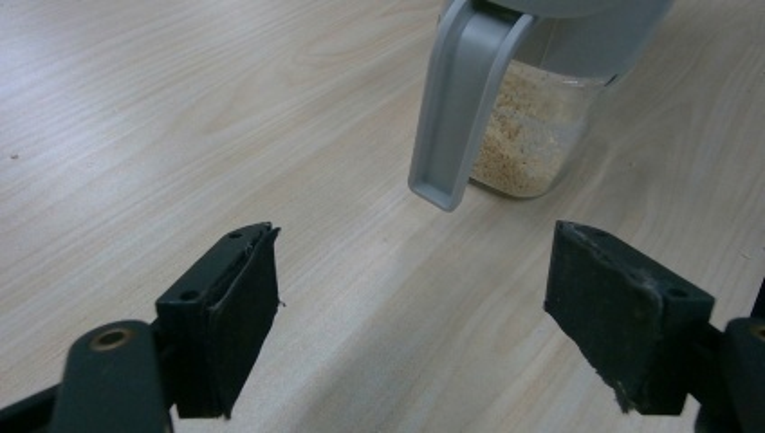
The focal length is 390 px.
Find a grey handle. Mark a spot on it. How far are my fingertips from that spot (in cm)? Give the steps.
Where the fingertips would meet: pixel (416, 242), depth: about 11.4 cm
Grey handle: pixel (482, 35), depth: about 11.0 cm
Forward = object depth - fingertip depth = 11.0 - 11.4 = -0.4 cm
Right of the fingertips: about 1.9 cm
Down from the fingertips: about -5.9 cm
Distance = sqrt(forward^2 + right^2 + down^2) = sqrt((-0.4)^2 + 1.9^2 + (-5.9)^2) = 6.2 cm
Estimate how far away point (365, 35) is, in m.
0.265
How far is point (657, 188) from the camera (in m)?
0.193
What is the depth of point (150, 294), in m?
0.151
